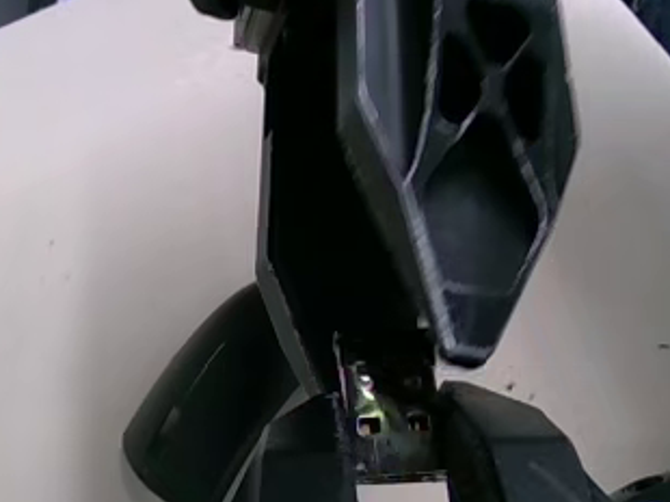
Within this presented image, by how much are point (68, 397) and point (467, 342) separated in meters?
0.295

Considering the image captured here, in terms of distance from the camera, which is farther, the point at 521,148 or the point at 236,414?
the point at 236,414

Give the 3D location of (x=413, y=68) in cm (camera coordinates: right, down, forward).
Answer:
(0.8, -1.7, 8.4)

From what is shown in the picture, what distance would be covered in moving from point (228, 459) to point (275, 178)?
17.2cm

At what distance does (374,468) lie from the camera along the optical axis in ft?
0.327

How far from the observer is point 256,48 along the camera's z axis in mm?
155

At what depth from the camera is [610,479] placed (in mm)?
240

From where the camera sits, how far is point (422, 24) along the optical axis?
0.086 metres

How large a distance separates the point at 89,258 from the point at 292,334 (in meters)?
0.303

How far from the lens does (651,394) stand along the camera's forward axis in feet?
0.834

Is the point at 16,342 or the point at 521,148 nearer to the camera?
the point at 521,148

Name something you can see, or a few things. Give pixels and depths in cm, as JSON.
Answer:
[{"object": "small receiver", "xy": [381, 414], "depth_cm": 10.1}]

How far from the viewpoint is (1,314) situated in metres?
0.394

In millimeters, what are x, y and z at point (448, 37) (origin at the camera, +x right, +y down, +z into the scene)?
(11, -21, 86)

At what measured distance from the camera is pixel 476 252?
0.078m

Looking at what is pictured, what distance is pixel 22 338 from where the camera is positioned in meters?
0.375

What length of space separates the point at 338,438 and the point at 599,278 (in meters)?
0.227

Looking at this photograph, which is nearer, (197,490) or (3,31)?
(197,490)
